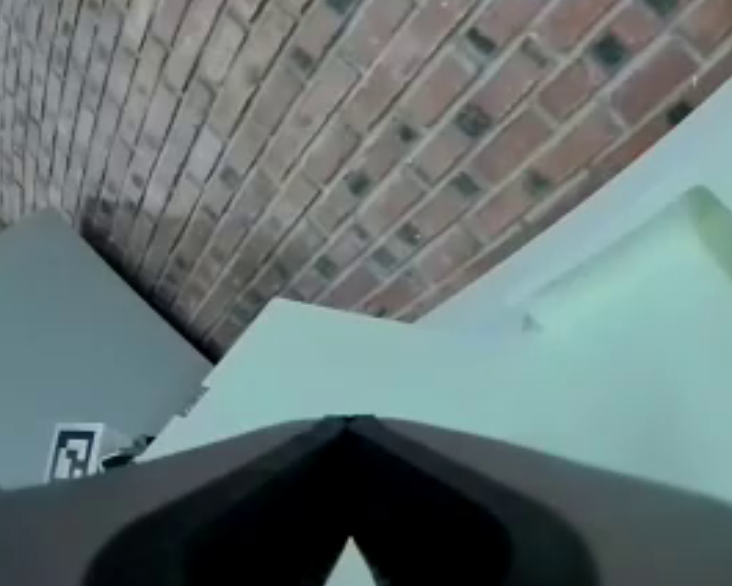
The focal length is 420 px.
pixel (542, 357) camera distance: 14.5 inches
camera depth of pixel (465, 156): 20.8 inches
depth to pixel (117, 197): 33.0 inches
range pixel (70, 203) to pixel (117, 197): 9.0 inches
farther of pixel (694, 319) and pixel (70, 203): pixel (70, 203)
